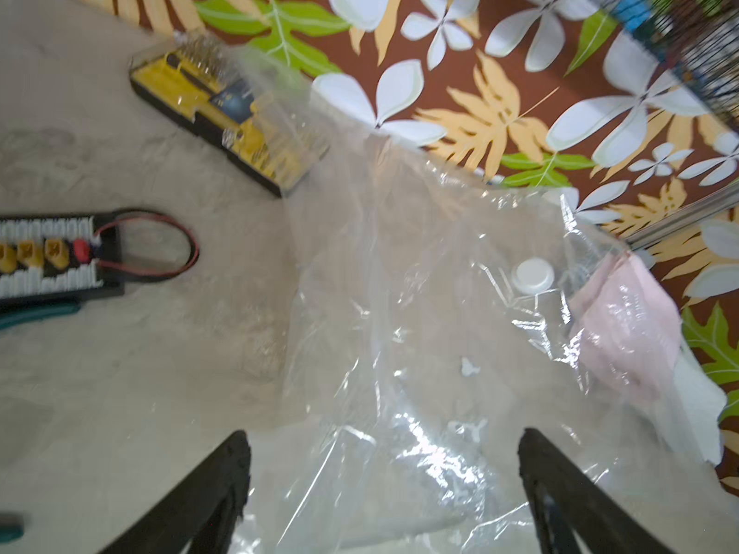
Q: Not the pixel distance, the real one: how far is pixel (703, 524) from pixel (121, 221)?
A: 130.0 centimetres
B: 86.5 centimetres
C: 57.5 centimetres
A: B
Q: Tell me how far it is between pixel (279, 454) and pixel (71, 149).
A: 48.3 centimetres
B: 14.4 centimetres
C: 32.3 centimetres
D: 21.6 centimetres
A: C
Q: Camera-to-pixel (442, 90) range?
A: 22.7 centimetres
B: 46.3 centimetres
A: B
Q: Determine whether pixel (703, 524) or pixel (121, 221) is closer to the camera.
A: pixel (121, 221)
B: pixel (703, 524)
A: A
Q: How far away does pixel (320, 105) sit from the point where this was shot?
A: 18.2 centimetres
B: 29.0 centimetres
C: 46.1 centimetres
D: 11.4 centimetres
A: C
